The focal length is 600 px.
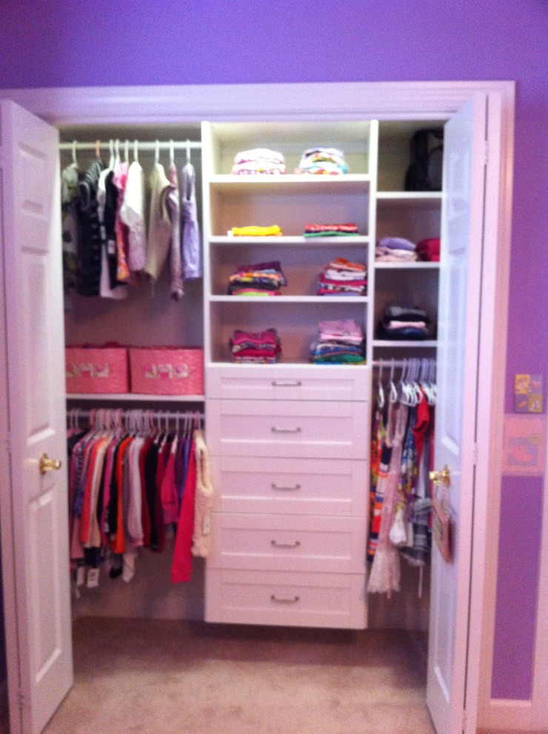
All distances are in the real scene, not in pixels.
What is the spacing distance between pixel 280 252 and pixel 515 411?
139 centimetres

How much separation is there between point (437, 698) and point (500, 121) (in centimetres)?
199

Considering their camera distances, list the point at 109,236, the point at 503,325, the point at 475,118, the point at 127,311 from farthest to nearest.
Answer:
the point at 127,311 > the point at 109,236 > the point at 503,325 > the point at 475,118

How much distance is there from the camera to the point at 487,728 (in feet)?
7.45

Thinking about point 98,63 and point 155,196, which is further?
point 155,196

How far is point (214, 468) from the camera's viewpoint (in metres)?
2.65

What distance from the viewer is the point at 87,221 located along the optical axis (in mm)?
2592

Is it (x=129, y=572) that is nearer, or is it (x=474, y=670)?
(x=474, y=670)

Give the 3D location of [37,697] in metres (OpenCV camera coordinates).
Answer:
(-0.84, 1.17, 2.11)

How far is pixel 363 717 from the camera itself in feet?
7.69

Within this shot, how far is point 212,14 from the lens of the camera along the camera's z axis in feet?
6.86

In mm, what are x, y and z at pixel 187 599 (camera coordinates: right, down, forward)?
(-449, 1207, 3094)

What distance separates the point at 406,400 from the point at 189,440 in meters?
0.99

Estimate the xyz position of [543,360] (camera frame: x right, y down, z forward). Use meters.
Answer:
(0.97, -0.02, 2.14)

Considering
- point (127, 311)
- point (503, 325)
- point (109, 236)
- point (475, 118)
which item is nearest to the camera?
point (475, 118)

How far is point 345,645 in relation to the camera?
285 cm

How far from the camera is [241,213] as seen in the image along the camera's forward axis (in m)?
2.96

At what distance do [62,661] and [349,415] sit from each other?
1.52m

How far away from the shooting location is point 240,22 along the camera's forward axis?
6.85 ft

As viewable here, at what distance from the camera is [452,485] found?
6.46ft

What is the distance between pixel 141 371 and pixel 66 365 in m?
0.37

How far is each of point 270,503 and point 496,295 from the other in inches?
50.7

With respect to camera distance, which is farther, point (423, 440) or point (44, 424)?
point (423, 440)
